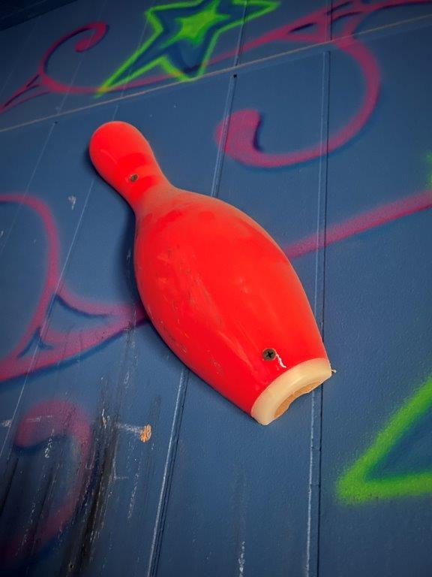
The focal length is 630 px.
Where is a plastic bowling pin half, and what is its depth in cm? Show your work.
Position in the image: (214, 284)
Endpoints: (101, 126), (295, 397)
Size in pixels = sqrt((295 - 101)^2 + (397 - 126)^2) = 333 px
Real size ≈ 28.1 cm
Depth = focal length * real size / size in pixels = 630 * 28.1 / 333 = 53.2 cm
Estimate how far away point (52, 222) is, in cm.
78.6
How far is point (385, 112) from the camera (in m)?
0.685
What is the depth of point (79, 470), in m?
0.587
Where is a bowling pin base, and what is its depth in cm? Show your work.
Position in the image: (289, 388)
Endpoints: (253, 416), (327, 360)
Size in pixels = sqrt((327 - 253)^2 + (416 - 360)^2) = 93 px
Real size ≈ 7.4 cm
Depth = focal length * real size / size in pixels = 630 * 7.4 / 93 = 50.1 cm
